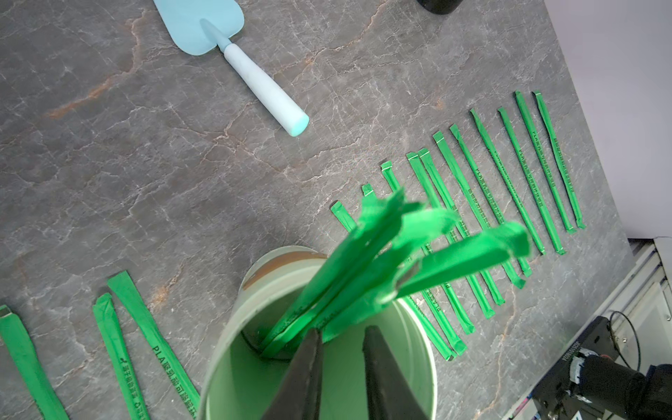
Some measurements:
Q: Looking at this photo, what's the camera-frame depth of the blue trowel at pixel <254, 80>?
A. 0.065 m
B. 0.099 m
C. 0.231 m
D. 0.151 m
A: C.
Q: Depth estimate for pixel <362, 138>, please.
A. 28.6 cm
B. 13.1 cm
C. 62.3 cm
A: A.
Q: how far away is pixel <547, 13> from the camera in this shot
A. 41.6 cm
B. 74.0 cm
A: A.
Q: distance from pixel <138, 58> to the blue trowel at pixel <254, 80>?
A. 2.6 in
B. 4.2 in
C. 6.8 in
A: B.
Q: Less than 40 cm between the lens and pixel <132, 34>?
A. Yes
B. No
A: A.
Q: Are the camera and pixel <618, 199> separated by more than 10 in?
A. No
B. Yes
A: B.
